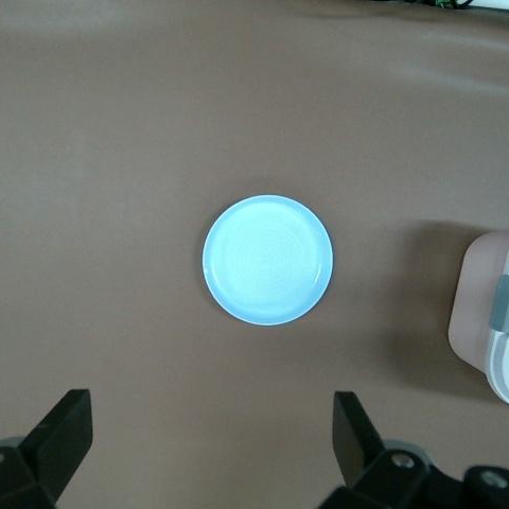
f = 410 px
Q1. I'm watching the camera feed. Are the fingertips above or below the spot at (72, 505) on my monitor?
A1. Above

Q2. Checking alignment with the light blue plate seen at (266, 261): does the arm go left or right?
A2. Right

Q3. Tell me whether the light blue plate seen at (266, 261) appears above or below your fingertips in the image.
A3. Above

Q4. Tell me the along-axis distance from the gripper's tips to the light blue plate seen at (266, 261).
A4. 0.438 metres

